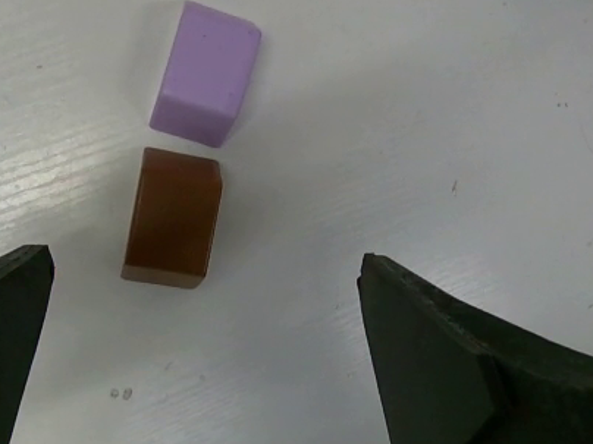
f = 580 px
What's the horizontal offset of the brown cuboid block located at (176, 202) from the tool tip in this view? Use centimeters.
left by 1.1 cm
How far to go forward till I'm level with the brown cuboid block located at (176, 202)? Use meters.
0.045 m
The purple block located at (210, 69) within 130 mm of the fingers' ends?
yes
